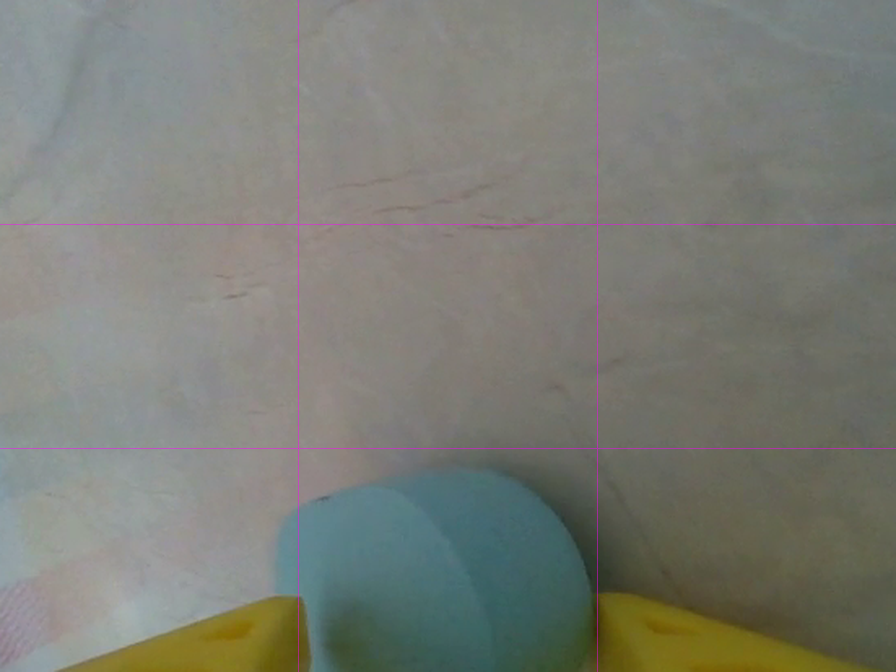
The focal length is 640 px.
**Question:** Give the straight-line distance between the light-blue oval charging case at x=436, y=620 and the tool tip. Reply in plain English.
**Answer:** Measured at the fingertips, my distance to the light-blue oval charging case at x=436, y=620 is 1.4 cm.

